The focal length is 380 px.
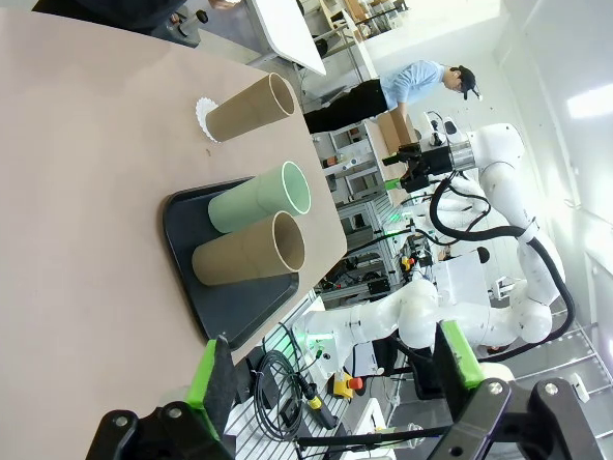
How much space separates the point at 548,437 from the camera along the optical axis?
0.236 feet

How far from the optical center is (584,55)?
2.61 meters

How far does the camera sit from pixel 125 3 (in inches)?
24.83

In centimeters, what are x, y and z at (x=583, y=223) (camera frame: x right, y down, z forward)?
(339.9, -7.6, 371.9)

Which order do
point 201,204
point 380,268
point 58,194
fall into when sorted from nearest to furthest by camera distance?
point 58,194 < point 201,204 < point 380,268

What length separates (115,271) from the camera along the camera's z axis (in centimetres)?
43.0

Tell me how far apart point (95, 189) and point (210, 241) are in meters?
0.20

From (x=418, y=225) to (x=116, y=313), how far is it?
2.73m

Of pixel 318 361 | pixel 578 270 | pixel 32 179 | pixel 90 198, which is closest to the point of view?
pixel 32 179

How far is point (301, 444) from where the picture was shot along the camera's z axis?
0.77 meters

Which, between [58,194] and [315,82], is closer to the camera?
[58,194]

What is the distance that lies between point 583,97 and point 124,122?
4.12 m

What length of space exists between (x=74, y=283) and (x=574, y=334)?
17.299 ft

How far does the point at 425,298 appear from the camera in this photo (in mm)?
973

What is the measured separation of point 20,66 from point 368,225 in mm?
2610

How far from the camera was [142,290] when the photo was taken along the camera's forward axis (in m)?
0.46

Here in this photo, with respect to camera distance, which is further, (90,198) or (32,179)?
(90,198)

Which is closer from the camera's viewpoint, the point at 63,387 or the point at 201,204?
the point at 63,387

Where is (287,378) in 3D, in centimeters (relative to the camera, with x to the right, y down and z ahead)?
(-5.1, 39.8, 95.0)

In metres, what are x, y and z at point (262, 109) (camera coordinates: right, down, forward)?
(-0.077, -0.211, 0.631)

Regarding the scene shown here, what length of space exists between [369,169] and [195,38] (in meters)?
1.73

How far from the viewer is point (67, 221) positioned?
1.248 feet

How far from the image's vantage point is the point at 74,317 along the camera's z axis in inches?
14.08
